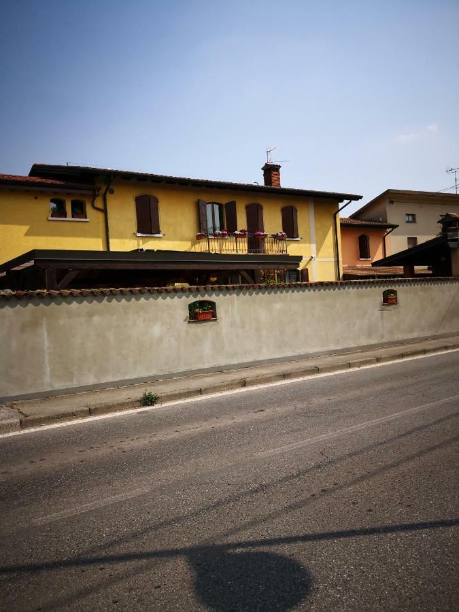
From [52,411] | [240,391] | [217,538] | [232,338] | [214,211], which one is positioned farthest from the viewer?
[214,211]

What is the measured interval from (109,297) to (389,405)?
20.4 ft

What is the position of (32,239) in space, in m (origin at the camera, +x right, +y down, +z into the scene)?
(-7.40, -2.52, 14.52)

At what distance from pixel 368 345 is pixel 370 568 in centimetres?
1126

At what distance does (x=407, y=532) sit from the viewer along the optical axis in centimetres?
296

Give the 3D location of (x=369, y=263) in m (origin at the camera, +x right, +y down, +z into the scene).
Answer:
(9.78, -2.97, 26.91)

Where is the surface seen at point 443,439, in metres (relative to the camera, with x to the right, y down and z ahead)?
(2.65, 1.66, 4.79)

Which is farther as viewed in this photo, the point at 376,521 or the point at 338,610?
the point at 376,521

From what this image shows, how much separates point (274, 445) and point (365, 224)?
24341 millimetres

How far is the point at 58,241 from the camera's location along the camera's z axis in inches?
588

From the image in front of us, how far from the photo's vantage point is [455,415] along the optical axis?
570 centimetres

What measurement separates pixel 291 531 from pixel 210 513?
724 millimetres

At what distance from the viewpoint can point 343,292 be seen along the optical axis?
12773 mm

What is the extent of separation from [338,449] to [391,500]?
122 centimetres

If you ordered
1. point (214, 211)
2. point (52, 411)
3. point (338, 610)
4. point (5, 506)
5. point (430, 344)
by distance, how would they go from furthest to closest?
point (214, 211)
point (430, 344)
point (52, 411)
point (5, 506)
point (338, 610)

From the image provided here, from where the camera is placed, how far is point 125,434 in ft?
18.8

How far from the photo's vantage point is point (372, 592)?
237 cm

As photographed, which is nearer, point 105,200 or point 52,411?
point 52,411

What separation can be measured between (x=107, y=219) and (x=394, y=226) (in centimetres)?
2044

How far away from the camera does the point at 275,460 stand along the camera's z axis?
4422 mm

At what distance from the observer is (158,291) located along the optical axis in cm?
942

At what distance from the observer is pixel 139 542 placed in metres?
2.97

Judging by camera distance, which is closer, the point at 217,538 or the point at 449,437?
the point at 217,538
